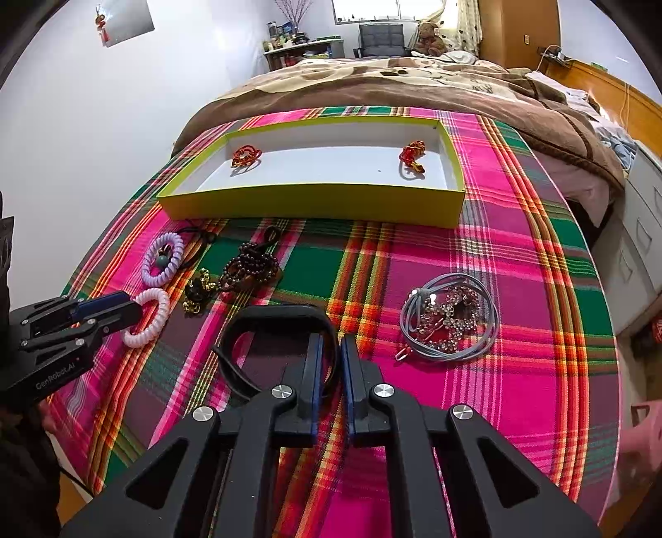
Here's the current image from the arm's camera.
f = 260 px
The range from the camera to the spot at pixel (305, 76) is 768 mm.
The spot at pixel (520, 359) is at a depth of 105 mm.
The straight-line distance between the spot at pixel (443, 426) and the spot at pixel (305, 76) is 1102 mm.
